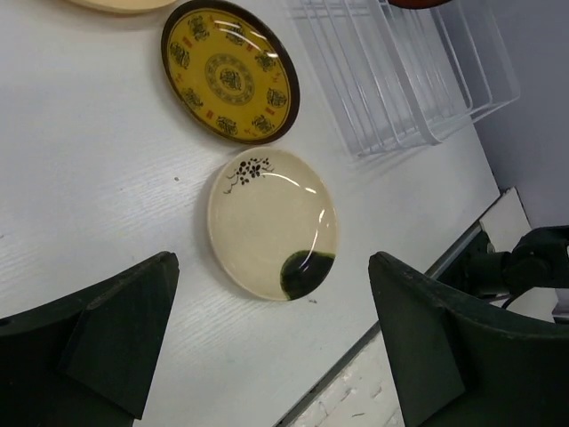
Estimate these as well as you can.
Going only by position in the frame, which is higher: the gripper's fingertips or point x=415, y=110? Point x=415, y=110
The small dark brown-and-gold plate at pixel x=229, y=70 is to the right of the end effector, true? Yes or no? No
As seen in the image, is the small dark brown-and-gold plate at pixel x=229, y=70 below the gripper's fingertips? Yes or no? No
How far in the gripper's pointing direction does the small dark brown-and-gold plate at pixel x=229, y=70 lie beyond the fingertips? 25.6 cm
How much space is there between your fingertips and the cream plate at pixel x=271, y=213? 20.2 cm
